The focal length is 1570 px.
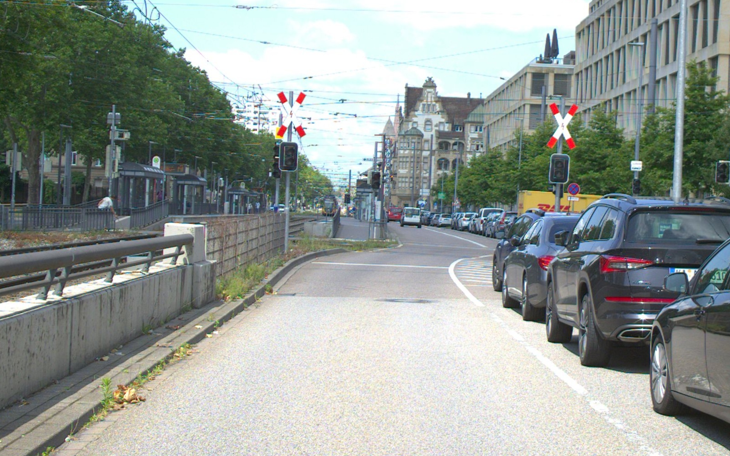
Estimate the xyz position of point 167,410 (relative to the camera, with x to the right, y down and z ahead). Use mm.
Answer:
(-1398, 1284, 11128)

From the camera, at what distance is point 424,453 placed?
9574mm

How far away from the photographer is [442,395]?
12413mm

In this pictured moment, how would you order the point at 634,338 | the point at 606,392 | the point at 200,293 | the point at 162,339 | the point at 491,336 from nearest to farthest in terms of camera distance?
the point at 606,392 < the point at 634,338 < the point at 162,339 < the point at 491,336 < the point at 200,293

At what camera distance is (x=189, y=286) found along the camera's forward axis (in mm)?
18659

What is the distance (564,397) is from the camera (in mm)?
12520

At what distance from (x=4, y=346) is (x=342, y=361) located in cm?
555

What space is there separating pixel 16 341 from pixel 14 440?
4.03 feet

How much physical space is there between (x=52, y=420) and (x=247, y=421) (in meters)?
1.44

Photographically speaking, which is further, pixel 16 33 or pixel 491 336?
pixel 16 33

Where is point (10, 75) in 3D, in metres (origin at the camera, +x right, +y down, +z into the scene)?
(-15.74, -6.74, 69.97)

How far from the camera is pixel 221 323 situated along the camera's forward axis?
59.7 feet

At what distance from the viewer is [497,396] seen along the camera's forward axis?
41.0ft

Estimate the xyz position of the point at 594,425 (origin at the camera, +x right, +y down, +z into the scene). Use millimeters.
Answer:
(1588, 1359, 10874)

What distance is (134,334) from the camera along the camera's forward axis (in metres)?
14.7

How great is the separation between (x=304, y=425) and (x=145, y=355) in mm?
3913

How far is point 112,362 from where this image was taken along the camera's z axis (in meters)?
13.3

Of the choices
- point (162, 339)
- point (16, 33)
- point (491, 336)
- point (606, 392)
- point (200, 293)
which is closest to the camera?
point (606, 392)

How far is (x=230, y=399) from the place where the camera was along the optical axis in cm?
1178

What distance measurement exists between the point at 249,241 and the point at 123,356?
45.2 feet

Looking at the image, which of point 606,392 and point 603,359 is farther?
point 603,359

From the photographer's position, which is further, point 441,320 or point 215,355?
point 441,320

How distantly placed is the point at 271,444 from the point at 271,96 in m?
34.0
